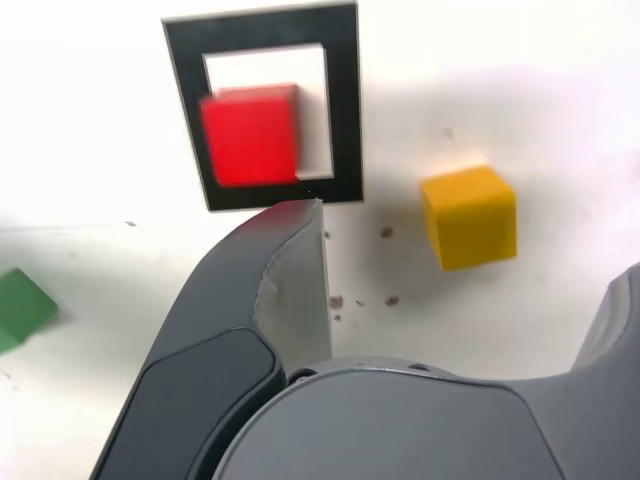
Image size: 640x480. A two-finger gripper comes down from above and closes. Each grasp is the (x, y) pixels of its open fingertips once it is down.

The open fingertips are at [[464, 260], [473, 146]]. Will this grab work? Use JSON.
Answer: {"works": true}

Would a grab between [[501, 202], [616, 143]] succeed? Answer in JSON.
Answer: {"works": false, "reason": "finger_hits_object"}

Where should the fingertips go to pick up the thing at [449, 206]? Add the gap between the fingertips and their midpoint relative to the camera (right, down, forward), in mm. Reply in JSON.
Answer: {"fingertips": [[392, 191], [526, 230]], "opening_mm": 86, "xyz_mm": [84, -17, 226]}

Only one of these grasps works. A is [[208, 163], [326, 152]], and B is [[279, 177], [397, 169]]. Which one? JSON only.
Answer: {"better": "A", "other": "finger_hits_object"}

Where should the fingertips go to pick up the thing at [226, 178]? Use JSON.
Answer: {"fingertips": [[201, 134], [323, 121]]}

